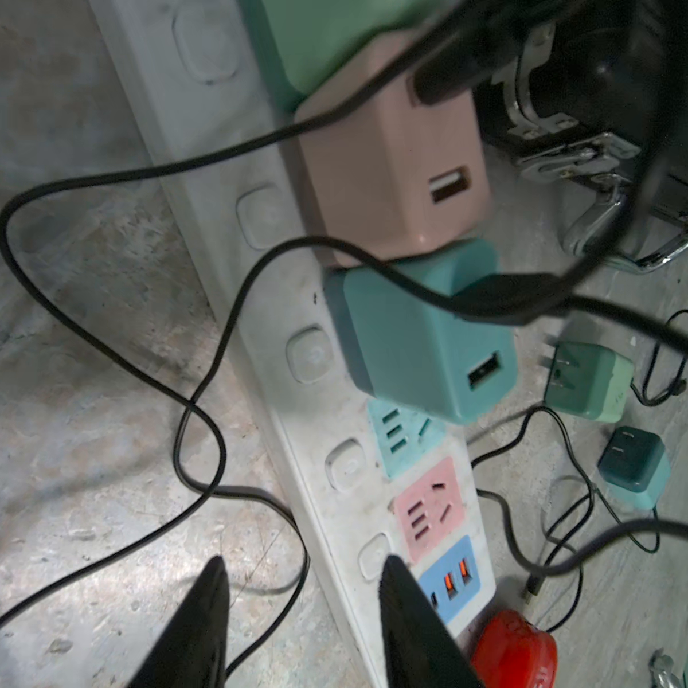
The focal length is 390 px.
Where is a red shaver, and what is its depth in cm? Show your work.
Pixel: (515, 653)
Edge pixels: (471, 648), (556, 648)
Apparent size = 556 − 471 = 85 px
Actual size ≈ 5.0 cm
Distance = focal length × actual size ÷ apparent size = 390 × 5.0 ÷ 85 = 22.9 cm
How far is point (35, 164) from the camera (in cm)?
11.1
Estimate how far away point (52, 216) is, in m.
0.114
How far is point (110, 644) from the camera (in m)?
0.139
